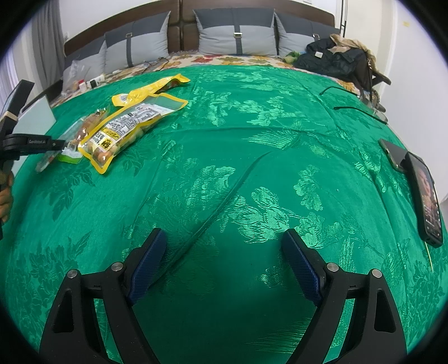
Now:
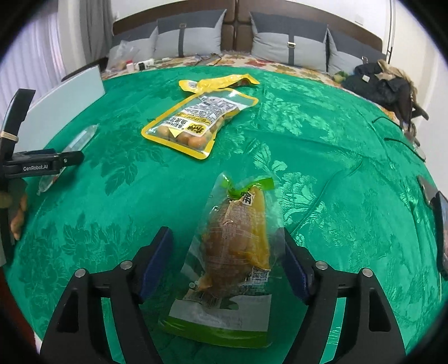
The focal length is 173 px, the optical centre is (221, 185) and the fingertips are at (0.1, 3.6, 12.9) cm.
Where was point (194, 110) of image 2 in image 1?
[114, 124]
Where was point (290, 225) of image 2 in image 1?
[195, 225]
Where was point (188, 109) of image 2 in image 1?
[111, 123]
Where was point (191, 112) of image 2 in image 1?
[112, 125]
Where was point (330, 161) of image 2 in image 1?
[255, 145]
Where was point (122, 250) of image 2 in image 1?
[66, 267]
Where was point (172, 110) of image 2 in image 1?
[99, 126]
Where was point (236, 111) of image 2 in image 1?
[157, 117]
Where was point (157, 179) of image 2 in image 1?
[87, 199]
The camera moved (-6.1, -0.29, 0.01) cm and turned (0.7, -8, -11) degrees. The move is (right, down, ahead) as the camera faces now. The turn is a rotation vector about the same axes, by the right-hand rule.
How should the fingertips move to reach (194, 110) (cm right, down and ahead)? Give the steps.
Same point in image 1: (114, 124)
Lens distortion: too large to triangulate
Depth by eye: about 20.1 cm
Right of the camera: about -3.4 cm
Down from the camera: about -9.3 cm
From the fingertips = (right, down, depth) - fingertips = (-3.4, -9.3, 20.1) - (0.1, 3.6, 12.9) = (-3.5, -12.9, 7.2) cm
Between the fingers? no
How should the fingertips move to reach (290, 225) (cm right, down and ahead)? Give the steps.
Same point in image 1: (195, 225)
Lens distortion: small
Without the rotation = (195, 225) rotated by (-0.7, 8, 11) degrees = (212, 223)
Disparity in x = 212 - 290 = -78 px
Pixels from centre = 212 - 221 = -9 px
Depth = (focal length * move right - pixels from centre * move ahead) / disparity = (173 * (-6.1) - (-9) * 0.01) / (-78) = (-1055.3 - (-0.09)) / (-78) = -1055.21 / (-78) = 13.5 cm
Right of the camera: about 5.8 cm
Down from the camera: about 3.4 cm
From the fingertips = (right, down, depth) - fingertips = (5.8, 3.4, 13.5) - (0.1, 3.6, 12.9) = (5.7, -0.2, 0.6) cm
Between the fingers? no
